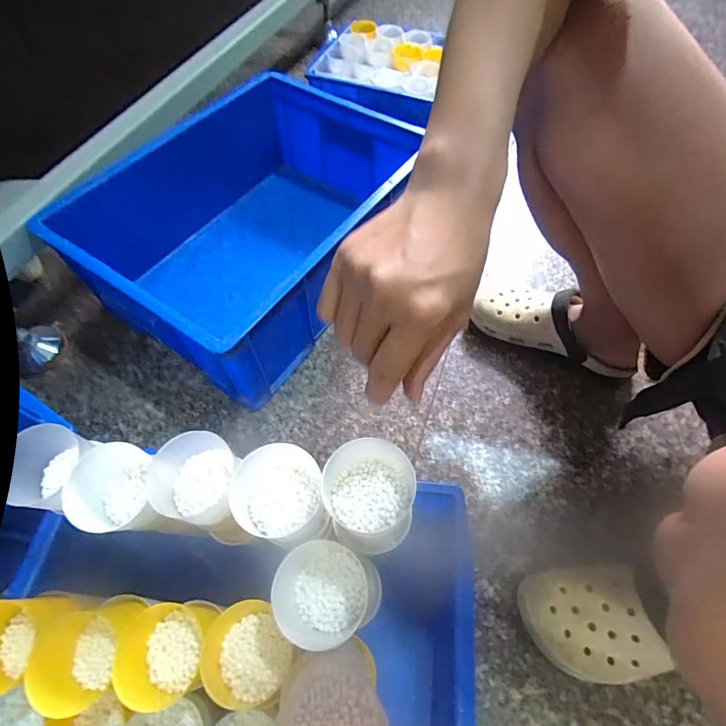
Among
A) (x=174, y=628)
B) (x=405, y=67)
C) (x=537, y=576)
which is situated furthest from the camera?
(x=405, y=67)

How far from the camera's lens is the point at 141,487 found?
341 mm

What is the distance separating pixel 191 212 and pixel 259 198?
0.416 feet

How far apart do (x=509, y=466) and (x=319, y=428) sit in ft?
0.841

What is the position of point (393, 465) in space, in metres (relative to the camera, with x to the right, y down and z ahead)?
(0.023, 0.078, 0.314)

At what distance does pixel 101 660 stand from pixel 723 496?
1.419 feet

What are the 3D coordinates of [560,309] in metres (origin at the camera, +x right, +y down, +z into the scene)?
(0.279, -0.076, 0.578)

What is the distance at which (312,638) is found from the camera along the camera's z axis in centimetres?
29.9

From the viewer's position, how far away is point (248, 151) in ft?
2.429

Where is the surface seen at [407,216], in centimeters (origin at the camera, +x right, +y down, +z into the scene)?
(2.4, -8.0, 22.4)

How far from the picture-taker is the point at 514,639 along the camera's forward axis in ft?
1.452

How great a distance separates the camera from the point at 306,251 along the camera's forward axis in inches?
28.18

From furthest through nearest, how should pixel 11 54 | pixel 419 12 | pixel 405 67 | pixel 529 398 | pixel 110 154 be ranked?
1. pixel 11 54
2. pixel 419 12
3. pixel 405 67
4. pixel 110 154
5. pixel 529 398

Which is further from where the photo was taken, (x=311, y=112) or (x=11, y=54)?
(x=11, y=54)

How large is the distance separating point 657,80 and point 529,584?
45.7 centimetres

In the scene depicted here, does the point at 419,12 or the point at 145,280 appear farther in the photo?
the point at 419,12

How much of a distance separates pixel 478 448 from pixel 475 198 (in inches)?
15.63

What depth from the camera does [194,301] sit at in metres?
0.641

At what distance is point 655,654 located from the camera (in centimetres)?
39.4

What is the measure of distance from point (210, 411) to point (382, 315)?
426 millimetres

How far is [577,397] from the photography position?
58.7cm

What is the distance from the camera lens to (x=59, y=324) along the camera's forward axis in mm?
627

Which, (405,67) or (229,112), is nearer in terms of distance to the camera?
(229,112)
